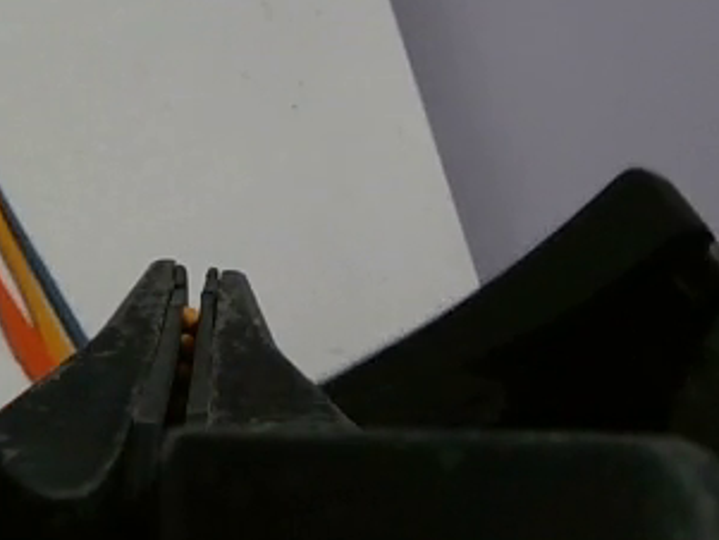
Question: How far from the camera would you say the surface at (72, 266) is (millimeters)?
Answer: 429 mm

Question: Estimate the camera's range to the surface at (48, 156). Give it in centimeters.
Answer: 42.7 cm

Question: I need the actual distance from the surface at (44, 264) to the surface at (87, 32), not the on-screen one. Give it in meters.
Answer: 0.130 m

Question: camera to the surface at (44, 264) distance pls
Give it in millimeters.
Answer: 414 mm

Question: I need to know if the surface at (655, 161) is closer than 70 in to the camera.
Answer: Yes

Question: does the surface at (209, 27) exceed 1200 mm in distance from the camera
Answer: No

